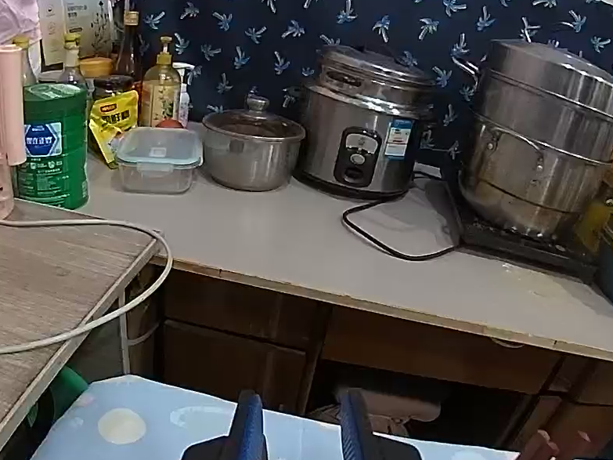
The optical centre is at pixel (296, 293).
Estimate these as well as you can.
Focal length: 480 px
Estimate the camera-relative 3D coordinates of the rice cooker. Units: centimeters. Axes: x right, y down, z forward.

11.5, -29.6, 79.9

